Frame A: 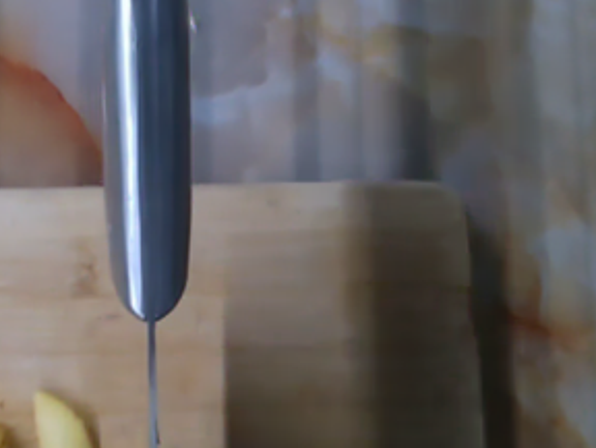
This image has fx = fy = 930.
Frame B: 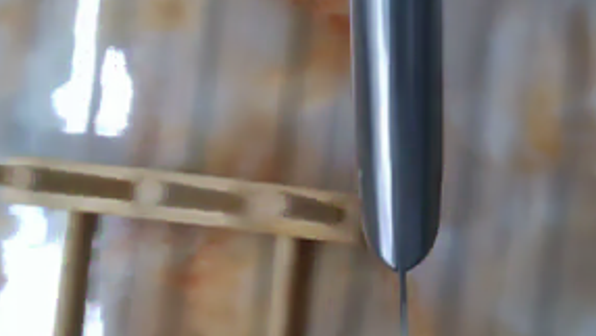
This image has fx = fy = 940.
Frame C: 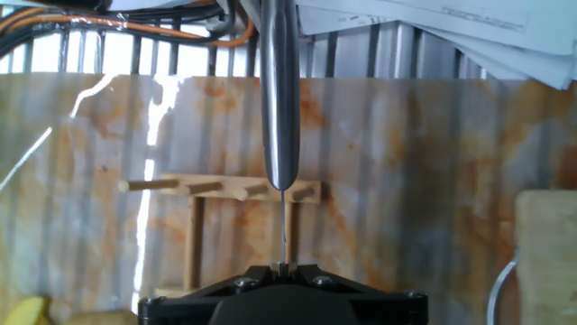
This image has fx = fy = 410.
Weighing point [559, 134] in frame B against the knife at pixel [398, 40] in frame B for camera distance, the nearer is the knife at pixel [398, 40] in frame B.
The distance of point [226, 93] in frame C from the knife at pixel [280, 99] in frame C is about 26.6 centimeters.
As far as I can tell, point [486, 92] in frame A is 36.3 centimeters from the camera.
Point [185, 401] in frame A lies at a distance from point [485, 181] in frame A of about 13.7 centimeters.
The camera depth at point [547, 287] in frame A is 35.1 centimeters.
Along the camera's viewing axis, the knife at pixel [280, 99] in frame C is 15.5 centimeters out.
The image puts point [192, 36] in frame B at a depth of 42.9 centimeters.
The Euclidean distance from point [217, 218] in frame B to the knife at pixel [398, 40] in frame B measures 26.1 centimeters.
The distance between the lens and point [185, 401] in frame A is 31.1 centimeters.
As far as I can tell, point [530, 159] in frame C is 37.6 centimeters from the camera.
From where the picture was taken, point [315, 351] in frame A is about 31.9 centimeters away.
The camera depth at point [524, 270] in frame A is 35.1 centimeters.
